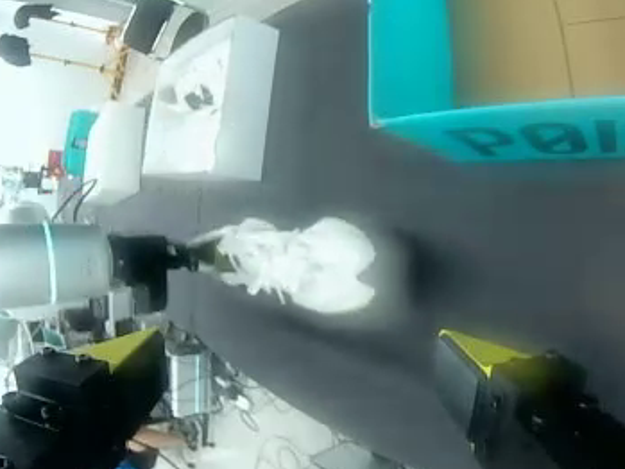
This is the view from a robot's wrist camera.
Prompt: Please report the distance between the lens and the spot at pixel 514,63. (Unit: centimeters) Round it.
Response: 33cm

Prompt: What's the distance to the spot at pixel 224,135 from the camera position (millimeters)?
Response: 597mm

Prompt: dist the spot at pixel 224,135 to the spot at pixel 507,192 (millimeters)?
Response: 442mm

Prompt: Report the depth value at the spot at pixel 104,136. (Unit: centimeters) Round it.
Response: 110cm

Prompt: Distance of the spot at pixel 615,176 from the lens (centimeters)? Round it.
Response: 27cm

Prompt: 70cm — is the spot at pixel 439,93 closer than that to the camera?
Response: Yes

